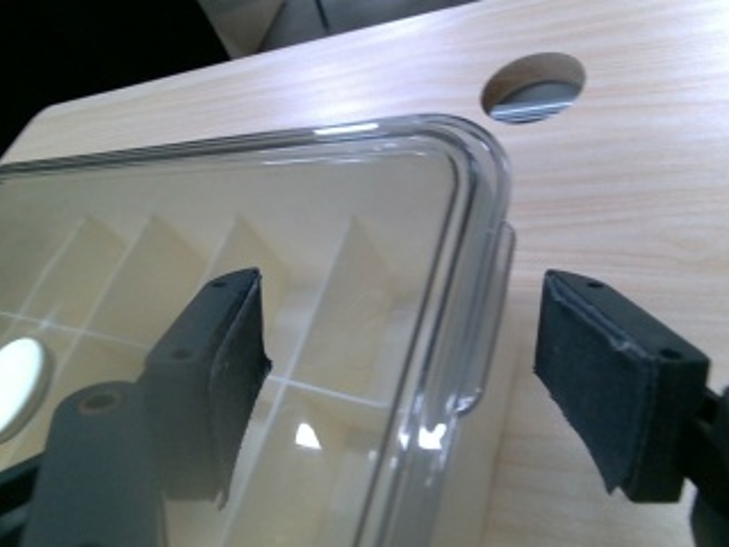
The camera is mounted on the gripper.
Q: How distant is the point at (420, 507) from the point at (267, 242)?
(A) 29.5 centimetres
(B) 42.2 centimetres
(C) 14.3 centimetres
(D) 20.6 centimetres
A: C
Q: What depth does the camera see the point at (10, 436) at?
(A) 32.6 centimetres
(B) 22.0 centimetres
(C) 14.9 centimetres
A: C
Q: Find the depth of the point at (288, 270).
(A) 22.4 centimetres
(B) 88.4 centimetres
(C) 44.5 centimetres
A: A
Q: Could you tell me how far apart the point at (10, 436) and the point at (19, 374) really are?
A: 1.9 centimetres
Q: Determine whether the point at (267, 242) is positioned farther from the camera than the point at (51, 356).
(A) Yes
(B) No
A: A
Q: Estimate, in the real 3D scene, the distance from the point at (288, 270) to the point at (411, 441).
(A) 8.2 centimetres
(B) 14.1 centimetres
A: B
Q: How far away does the point at (411, 441) sit from the point where this was shot?
(A) 9.4 centimetres
(B) 16.7 centimetres
A: A
